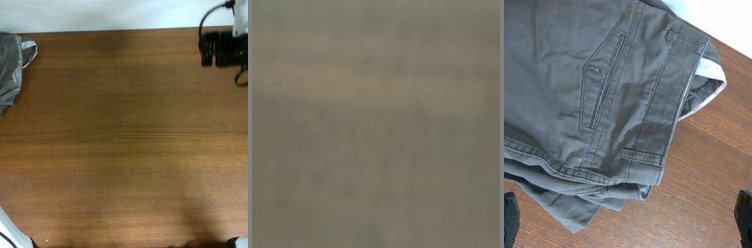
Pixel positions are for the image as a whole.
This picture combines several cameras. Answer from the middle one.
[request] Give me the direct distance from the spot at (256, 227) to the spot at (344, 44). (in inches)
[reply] 7.1 in.
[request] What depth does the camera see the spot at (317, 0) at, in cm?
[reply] 49.5 cm.
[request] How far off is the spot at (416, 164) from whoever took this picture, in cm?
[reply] 45.6 cm.
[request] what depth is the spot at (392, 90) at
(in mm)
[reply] 475 mm.
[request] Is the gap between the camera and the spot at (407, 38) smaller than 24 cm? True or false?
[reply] False.
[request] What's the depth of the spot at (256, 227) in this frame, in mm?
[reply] 426 mm.
